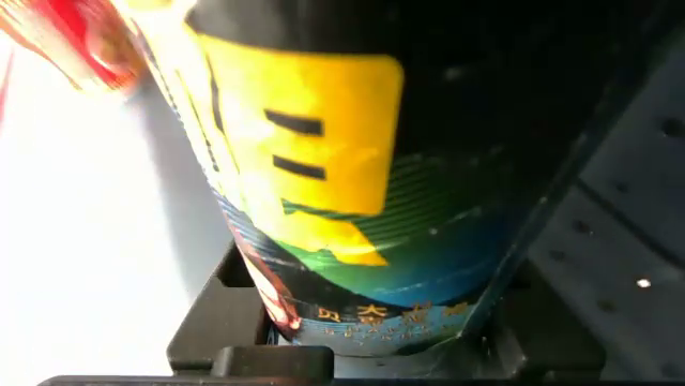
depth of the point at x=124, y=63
The point at x=124, y=63 sits about 288 mm away.
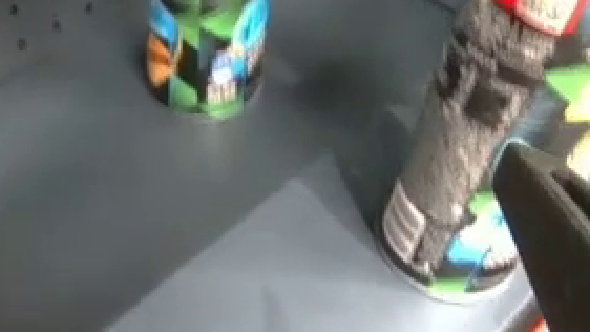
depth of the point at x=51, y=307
The point at x=51, y=307 sits about 295 mm away.
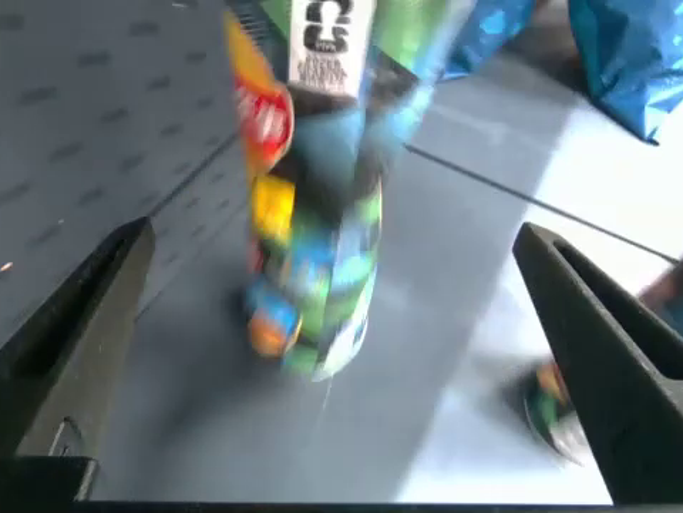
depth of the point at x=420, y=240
The point at x=420, y=240 sits about 308 mm away.
